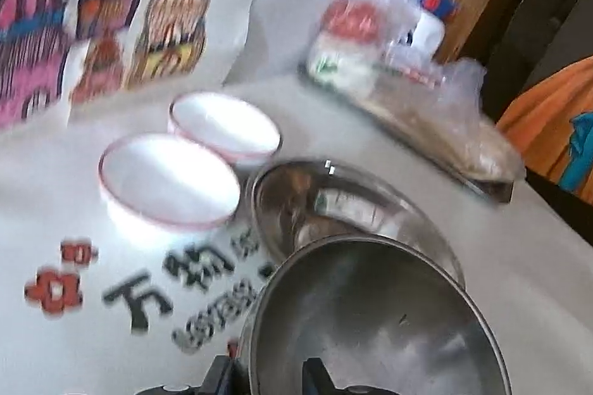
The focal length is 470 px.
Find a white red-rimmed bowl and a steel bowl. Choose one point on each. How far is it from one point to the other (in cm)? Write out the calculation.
White red-rimmed bowl: at (169, 181), depth ≈ 31.7 cm
Steel bowl: at (299, 201), depth ≈ 34.7 cm
Offset in the image plane ≈ 9.1 cm
Depth offset = 34.7 - 31.7 = 3.0 cm
Straight-line distance = √(offset in the image plane² + depth offset²) = √(9.1² + 3.0²) = 9.6 cm
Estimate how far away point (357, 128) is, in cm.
53.2
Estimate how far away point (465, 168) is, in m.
0.522
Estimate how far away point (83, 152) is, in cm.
32.7
